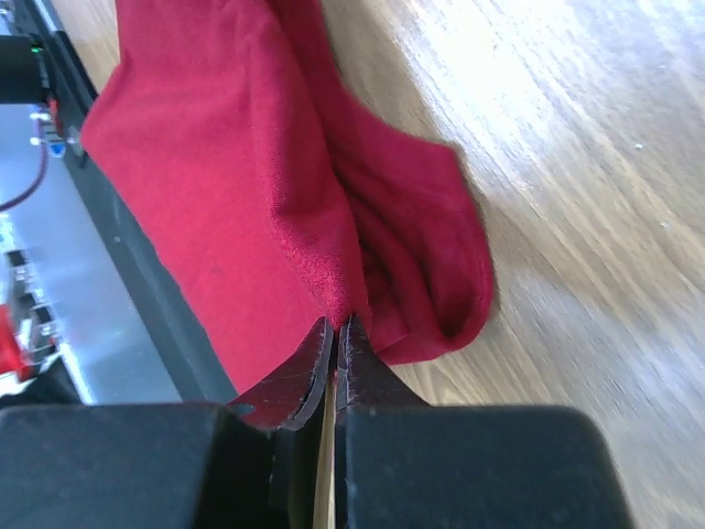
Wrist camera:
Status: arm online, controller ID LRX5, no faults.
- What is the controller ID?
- The controller ID is LRX5.
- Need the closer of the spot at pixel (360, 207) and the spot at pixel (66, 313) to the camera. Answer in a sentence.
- I'd say the spot at pixel (360, 207).
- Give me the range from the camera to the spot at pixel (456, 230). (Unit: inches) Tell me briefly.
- Close to 7.2 inches.
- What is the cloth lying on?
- The cloth is lying on a wood-grain surface.
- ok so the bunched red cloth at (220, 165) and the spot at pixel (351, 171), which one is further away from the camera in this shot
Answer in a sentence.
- My answer is the bunched red cloth at (220, 165).
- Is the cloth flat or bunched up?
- The cloth is partly bunched up, with folds in it.
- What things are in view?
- In view are a red cloth, a dark two-fingered gripper, a wood-grain surface, and some blurry equipment with a cable at the left.
